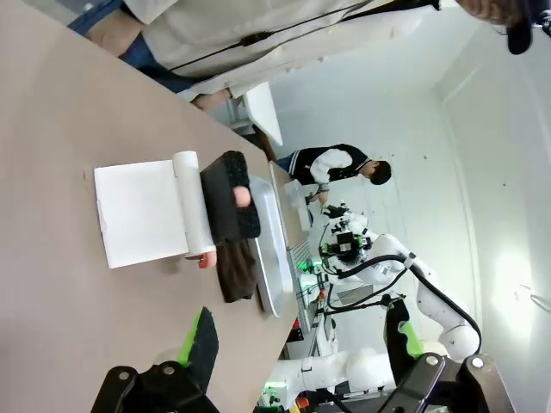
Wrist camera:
Who is nearer to the camera, pixel (17, 323) or pixel (469, 90)? Reply in plain English.

Checking pixel (17, 323) against pixel (469, 90), the one with less depth is pixel (17, 323).

Who is nearer to the camera, pixel (291, 100) or pixel (29, 330)? Reply in plain English.

Checking pixel (291, 100) against pixel (29, 330), the one with less depth is pixel (29, 330).

Who is nearer to the camera, pixel (532, 247) or pixel (133, 277)? Reply in plain English.

Checking pixel (532, 247) against pixel (133, 277), the one with less depth is pixel (133, 277).

What depth does the camera see pixel (262, 163) at? I need it in mm. Reply in plain English.

Measured from the camera, pixel (262, 163) is 1045mm away.

